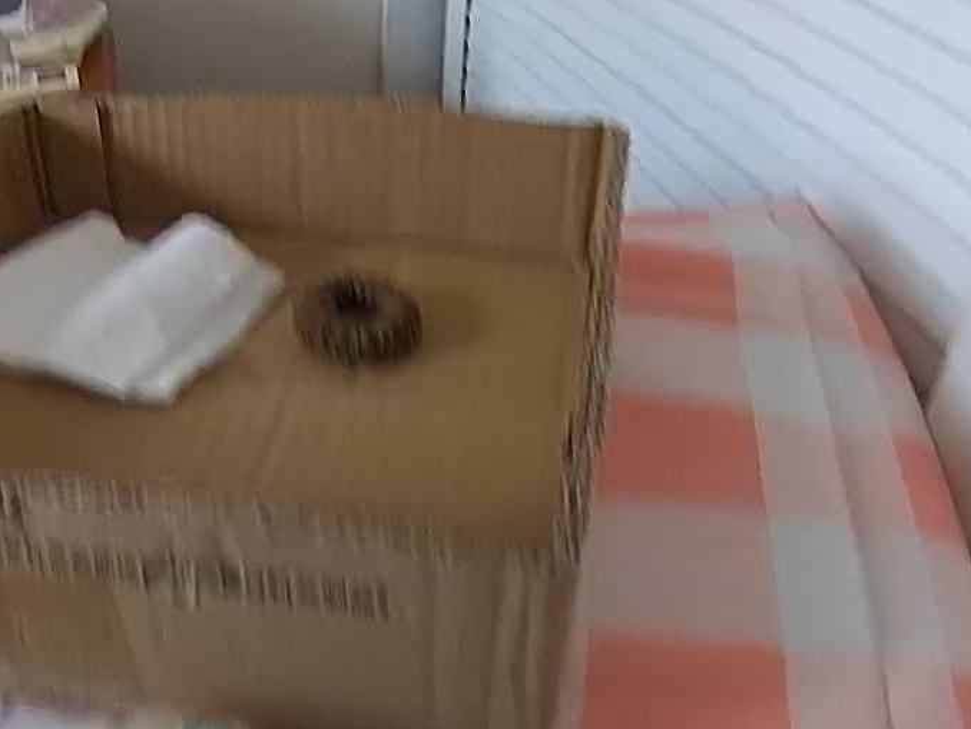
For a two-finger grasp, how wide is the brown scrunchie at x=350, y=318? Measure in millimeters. 44 millimeters wide.
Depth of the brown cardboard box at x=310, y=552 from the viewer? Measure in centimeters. Close to 20.8 centimeters.
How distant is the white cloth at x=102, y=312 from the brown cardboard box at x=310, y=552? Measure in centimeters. The distance is about 18.8 centimeters.
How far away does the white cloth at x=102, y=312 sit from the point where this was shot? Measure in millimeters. The white cloth at x=102, y=312 sits about 353 millimeters away.
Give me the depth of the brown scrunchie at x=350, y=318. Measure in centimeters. It's roughly 36.0 centimeters from the lens.
